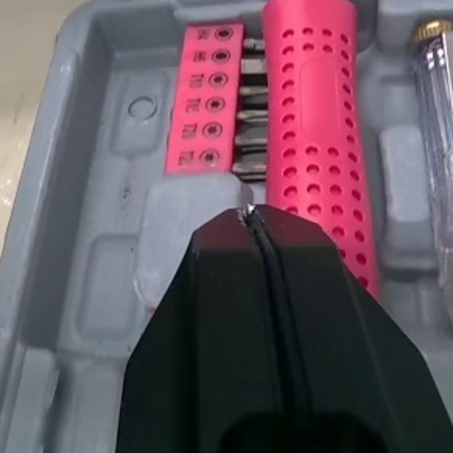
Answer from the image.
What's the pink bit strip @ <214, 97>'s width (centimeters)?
1.7 cm

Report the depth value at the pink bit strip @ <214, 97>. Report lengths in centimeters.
15.8 cm

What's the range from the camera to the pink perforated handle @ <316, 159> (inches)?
5.4 in

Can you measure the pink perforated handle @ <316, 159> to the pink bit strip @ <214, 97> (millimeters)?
35 mm

